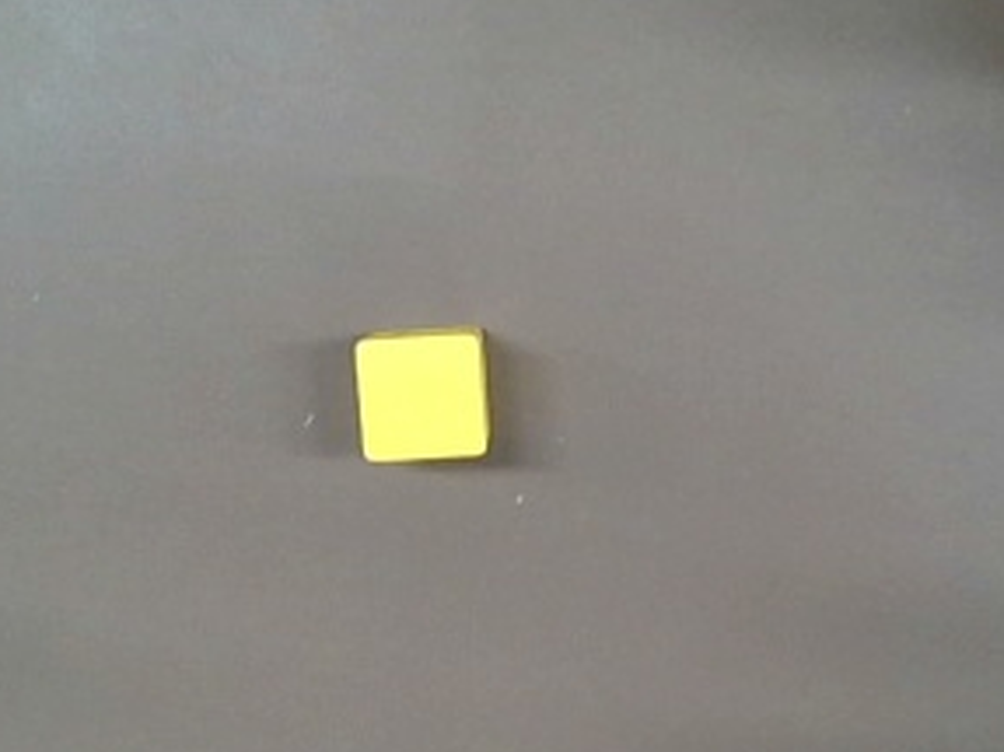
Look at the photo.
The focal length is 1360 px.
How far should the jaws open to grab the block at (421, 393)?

0.053m

